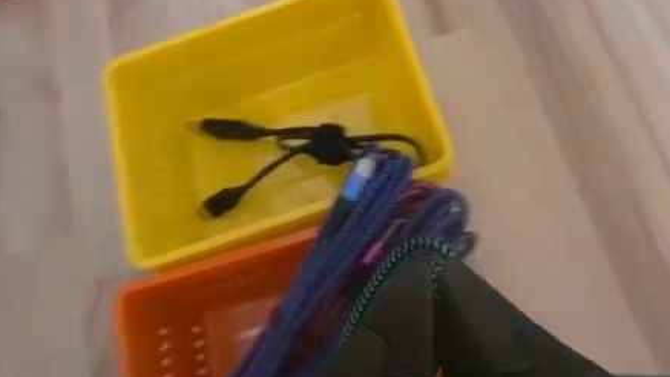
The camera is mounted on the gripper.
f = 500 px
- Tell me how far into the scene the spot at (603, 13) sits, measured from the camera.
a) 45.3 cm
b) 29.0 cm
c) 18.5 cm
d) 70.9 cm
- b
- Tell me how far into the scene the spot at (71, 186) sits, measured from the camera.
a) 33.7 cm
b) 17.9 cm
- a
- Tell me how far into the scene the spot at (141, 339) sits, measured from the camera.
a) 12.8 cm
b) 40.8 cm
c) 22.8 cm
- c
